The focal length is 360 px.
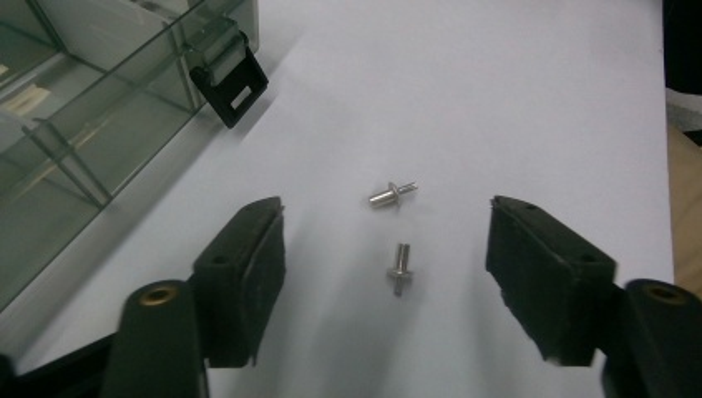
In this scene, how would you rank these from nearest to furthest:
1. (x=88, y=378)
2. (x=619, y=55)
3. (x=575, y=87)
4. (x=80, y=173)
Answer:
(x=88, y=378) → (x=80, y=173) → (x=575, y=87) → (x=619, y=55)

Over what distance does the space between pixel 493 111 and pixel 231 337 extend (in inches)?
6.21

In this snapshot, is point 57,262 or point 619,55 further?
point 619,55

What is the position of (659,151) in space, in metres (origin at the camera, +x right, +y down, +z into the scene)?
(0.158, -0.024, 0.182)

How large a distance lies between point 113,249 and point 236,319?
0.073 metres

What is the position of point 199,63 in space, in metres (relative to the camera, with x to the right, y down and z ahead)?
(-0.051, -0.045, 0.120)

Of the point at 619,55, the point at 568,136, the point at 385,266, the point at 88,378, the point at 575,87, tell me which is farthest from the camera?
the point at 619,55

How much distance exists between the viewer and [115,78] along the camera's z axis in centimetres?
9.6

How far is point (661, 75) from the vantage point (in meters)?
0.215

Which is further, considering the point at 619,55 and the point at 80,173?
the point at 619,55

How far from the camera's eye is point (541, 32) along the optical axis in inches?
8.56

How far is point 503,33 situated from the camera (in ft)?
0.686

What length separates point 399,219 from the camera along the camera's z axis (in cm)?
13.7

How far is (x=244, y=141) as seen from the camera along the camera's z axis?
5.59 inches

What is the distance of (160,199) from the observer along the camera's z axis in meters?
0.124

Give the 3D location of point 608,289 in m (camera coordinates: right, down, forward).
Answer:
(0.047, 0.016, 0.065)

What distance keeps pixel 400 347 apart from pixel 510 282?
0.146ft

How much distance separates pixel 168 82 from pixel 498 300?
0.135 meters

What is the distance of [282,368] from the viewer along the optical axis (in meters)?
0.106

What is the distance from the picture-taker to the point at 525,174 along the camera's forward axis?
0.521 feet

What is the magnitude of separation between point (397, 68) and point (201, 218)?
0.116 m

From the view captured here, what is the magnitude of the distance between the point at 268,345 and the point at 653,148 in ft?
0.677

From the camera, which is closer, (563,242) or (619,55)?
(563,242)
